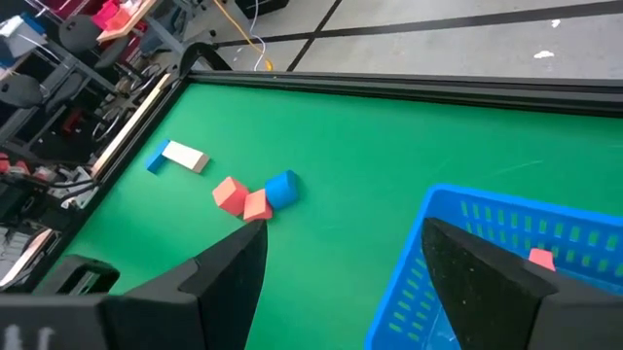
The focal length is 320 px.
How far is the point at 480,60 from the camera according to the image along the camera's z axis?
1.33 metres

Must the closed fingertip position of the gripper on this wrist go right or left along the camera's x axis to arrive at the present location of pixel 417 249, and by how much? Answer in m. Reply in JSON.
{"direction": "right", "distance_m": 0.054}

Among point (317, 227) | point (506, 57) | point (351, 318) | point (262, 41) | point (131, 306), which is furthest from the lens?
point (262, 41)

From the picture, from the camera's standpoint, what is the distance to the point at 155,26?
247.1 centimetres

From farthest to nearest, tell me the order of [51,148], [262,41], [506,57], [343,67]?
[51,148] → [262,41] → [343,67] → [506,57]

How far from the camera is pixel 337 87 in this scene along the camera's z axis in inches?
14.99

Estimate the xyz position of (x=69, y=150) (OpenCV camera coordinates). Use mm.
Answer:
(-2686, -302, 3423)

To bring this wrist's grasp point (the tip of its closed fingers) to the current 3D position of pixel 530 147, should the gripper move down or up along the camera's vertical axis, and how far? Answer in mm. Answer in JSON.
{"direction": "up", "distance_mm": 42}

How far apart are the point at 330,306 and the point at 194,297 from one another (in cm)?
22.0

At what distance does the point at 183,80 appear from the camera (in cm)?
66.5

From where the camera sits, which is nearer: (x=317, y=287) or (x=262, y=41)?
(x=317, y=287)

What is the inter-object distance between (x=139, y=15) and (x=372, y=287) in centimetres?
248.2

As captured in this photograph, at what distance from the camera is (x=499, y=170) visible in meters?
0.24

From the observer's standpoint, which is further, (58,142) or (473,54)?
(58,142)

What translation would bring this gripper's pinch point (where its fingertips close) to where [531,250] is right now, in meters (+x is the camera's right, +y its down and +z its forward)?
(0.123, 0.026, 0.081)

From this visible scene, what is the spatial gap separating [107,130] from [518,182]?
3965mm

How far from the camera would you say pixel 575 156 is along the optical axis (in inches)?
8.59

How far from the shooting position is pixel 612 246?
154mm

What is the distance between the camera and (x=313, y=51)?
213.5cm

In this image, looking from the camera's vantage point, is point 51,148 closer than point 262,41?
No

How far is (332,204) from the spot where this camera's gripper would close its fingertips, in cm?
20.1

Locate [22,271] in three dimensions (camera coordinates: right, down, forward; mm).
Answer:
(-526, 171, 563)

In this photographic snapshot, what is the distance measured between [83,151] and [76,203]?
3.60 meters

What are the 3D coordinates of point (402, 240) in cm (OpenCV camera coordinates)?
(7.2, 5.1, 25.3)

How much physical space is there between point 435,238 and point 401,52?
1740 mm

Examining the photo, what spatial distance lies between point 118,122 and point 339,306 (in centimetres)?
355.5

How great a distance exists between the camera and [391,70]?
5.286ft
